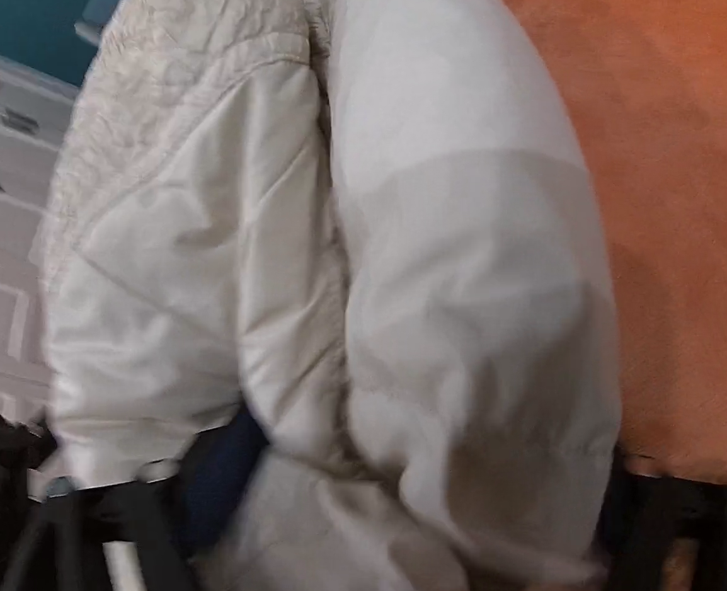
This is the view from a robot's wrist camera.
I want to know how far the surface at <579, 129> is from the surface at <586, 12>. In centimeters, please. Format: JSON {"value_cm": 6.9}
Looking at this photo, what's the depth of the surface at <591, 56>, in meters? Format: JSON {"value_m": 0.112}
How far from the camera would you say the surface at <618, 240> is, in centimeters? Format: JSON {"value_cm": 9.7}
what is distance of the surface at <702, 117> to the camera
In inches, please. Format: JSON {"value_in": 3.2}
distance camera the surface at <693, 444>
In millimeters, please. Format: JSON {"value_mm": 69}
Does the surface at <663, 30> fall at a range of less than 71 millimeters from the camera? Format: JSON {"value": false}
